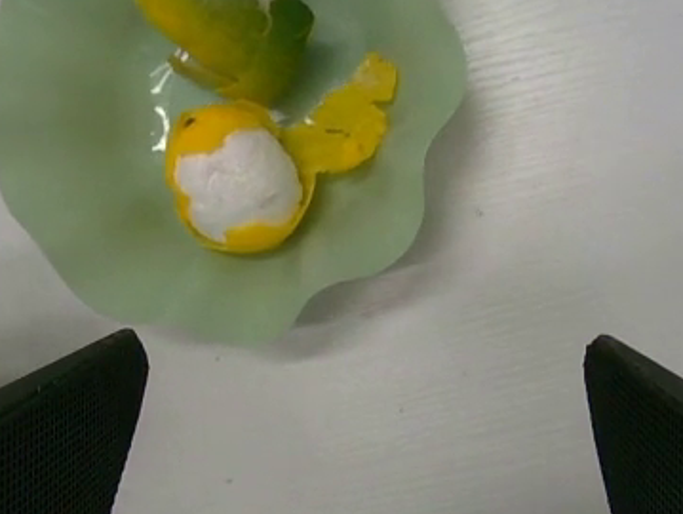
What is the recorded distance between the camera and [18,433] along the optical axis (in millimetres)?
103

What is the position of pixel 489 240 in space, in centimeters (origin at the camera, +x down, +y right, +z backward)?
(-0.8, 7.4, -36.5)

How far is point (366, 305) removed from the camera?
38.0 cm

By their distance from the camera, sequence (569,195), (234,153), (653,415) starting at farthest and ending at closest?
(569,195) → (234,153) → (653,415)

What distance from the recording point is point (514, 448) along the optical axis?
36.2 centimetres

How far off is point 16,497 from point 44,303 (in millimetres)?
344

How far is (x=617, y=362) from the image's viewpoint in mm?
128

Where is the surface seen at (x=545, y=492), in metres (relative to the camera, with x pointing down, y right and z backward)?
(0.116, 0.100, -0.358)

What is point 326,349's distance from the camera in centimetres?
38.5

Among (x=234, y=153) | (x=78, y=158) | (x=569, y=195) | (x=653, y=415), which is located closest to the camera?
(x=653, y=415)

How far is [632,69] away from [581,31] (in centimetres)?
3.1

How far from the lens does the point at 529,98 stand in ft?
1.184

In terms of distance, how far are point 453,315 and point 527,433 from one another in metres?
0.069

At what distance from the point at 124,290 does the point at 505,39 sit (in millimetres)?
219

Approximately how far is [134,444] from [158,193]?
0.137m

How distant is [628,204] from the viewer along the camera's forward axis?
1.147 feet

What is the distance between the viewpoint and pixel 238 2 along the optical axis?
12.97 inches

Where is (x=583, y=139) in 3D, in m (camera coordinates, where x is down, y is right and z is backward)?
(-0.057, 0.117, -0.355)

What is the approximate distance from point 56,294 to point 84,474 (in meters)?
0.320

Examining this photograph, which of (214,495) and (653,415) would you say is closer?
(653,415)

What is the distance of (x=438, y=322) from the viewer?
0.372 meters

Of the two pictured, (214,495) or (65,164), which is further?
(214,495)

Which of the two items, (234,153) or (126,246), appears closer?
(234,153)
